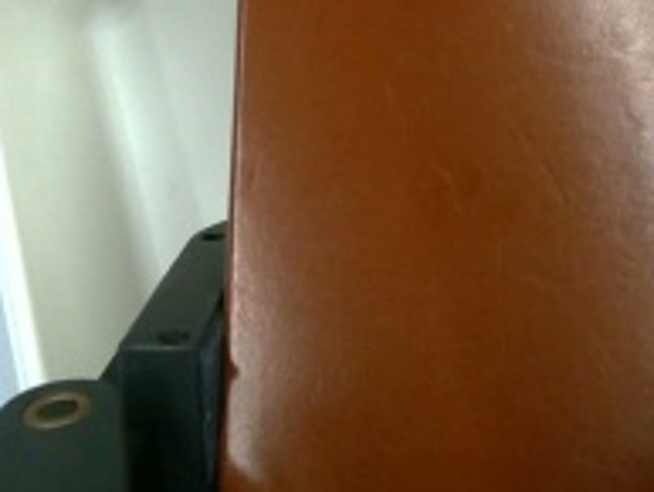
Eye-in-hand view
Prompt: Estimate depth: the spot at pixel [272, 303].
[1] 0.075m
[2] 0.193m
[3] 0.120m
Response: 1

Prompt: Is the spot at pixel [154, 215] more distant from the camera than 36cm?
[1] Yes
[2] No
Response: 2

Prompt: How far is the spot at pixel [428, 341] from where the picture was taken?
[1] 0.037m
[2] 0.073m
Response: 2

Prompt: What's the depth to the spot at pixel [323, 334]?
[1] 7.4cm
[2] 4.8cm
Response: 1

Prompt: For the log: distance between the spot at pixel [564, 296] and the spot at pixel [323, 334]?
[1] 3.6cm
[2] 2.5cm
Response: 2

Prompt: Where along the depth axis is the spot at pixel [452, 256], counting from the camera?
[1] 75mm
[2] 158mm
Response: 1

